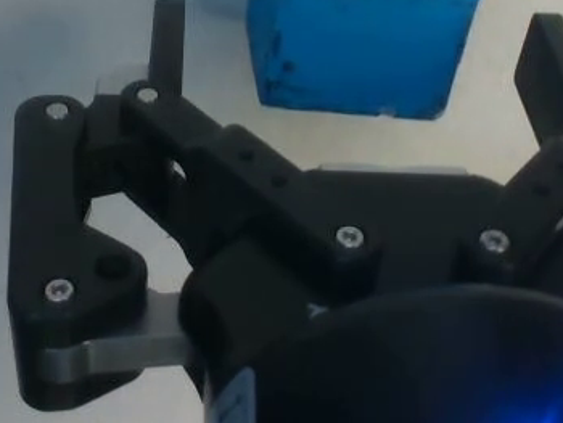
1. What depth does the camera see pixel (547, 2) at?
approximately 30.0 centimeters
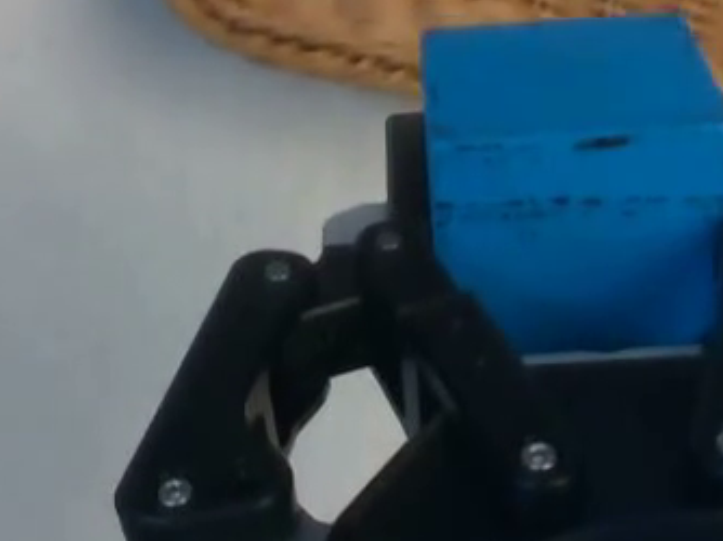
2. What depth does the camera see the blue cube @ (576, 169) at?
approximately 18.3 centimeters
